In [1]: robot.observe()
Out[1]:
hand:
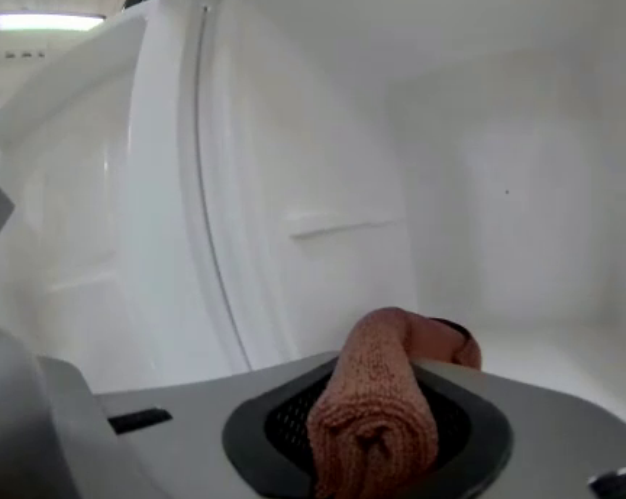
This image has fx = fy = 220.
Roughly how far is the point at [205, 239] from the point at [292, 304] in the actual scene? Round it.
They're about 0.05 m apart.

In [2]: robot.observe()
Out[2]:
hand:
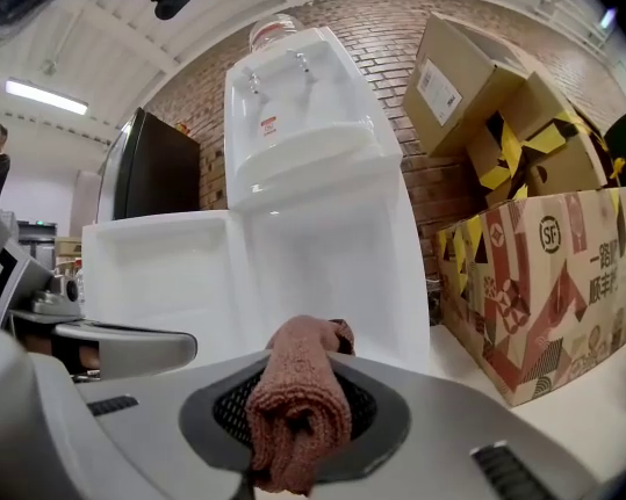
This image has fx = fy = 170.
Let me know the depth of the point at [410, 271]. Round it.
0.25 m, roughly.

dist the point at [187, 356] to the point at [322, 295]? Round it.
Just about 0.36 m.

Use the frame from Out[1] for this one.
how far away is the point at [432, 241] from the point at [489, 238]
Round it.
The distance is about 0.05 m.

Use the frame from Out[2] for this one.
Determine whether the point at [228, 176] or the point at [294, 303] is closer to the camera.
the point at [228, 176]

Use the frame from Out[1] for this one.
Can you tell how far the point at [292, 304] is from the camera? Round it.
0.11 m, roughly.

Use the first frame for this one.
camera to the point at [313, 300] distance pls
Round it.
0.12 m.

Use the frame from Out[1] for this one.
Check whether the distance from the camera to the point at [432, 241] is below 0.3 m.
yes

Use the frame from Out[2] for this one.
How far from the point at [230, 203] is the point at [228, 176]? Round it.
Straight line: 0.06 m.

